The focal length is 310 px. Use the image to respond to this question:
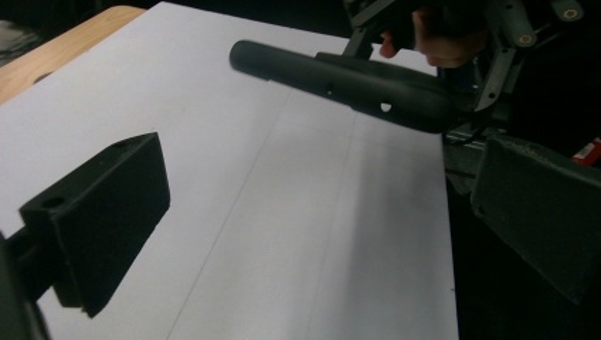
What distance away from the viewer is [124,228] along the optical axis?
0.07 meters

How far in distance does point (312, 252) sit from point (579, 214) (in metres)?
0.21

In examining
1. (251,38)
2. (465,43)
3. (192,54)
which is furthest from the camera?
(251,38)

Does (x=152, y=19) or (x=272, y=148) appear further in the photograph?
(x=152, y=19)

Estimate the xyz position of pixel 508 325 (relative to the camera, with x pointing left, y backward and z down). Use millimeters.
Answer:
(-158, -232, 118)

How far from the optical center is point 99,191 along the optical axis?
62 mm

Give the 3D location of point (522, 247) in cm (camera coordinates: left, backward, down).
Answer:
(-5.4, -7.4, 1.9)

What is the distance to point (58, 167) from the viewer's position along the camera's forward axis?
0.30m

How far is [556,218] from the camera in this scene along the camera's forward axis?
0.07 meters

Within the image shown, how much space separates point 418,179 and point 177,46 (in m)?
0.39

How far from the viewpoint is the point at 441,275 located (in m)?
0.26

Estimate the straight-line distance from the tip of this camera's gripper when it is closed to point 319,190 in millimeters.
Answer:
201

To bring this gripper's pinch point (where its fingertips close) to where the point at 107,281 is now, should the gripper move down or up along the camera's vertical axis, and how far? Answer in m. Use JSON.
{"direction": "down", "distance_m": 0.028}

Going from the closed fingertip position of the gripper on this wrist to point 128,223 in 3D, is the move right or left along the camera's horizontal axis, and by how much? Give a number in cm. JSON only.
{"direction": "left", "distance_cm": 4.5}

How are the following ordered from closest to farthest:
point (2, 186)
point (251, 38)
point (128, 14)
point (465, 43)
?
point (465, 43) → point (2, 186) → point (251, 38) → point (128, 14)

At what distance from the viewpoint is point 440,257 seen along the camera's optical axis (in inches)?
10.62

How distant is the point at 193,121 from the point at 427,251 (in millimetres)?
283

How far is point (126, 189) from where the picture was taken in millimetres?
71

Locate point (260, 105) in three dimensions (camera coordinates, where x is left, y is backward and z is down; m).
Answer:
(0.051, -0.388, -0.082)

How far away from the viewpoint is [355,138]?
363 mm

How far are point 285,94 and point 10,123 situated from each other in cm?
30.8

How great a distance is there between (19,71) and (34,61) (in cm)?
2.8

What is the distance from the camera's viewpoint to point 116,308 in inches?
8.61

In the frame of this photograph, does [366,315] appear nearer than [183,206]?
Yes

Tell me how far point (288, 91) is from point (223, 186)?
17.6cm

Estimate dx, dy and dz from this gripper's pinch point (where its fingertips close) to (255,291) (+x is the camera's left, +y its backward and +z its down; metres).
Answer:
(0.039, -0.128, 0.098)

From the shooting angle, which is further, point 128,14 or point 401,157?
point 128,14
